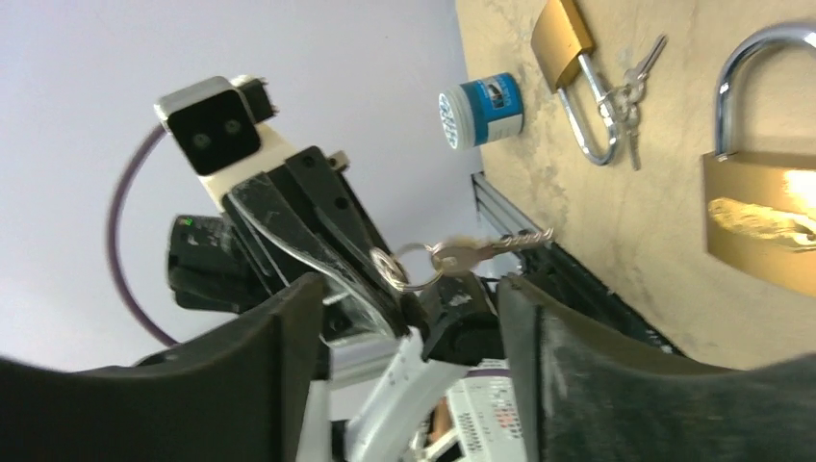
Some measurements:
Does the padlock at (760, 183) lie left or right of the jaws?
right
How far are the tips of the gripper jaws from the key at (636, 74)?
around 0.187 m
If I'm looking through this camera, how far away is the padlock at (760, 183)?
around 0.164 m
